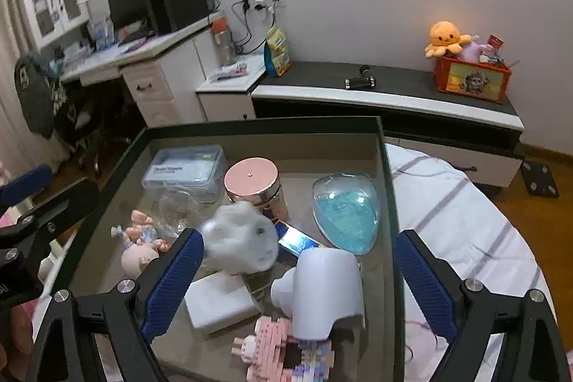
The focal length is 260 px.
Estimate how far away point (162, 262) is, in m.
0.082
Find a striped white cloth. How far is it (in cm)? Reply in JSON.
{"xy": [449, 210], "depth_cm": 21.0}
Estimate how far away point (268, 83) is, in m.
1.137
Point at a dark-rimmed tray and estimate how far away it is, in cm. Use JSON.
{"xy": [390, 210], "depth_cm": 17.1}
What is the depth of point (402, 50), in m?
1.071
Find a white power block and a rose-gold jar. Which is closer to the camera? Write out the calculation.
White power block: at (220, 301), depth: about 15.9 cm
Rose-gold jar: at (254, 187), depth: about 19.5 cm
Comparison: 15.9 < 19.5
Closer: white power block
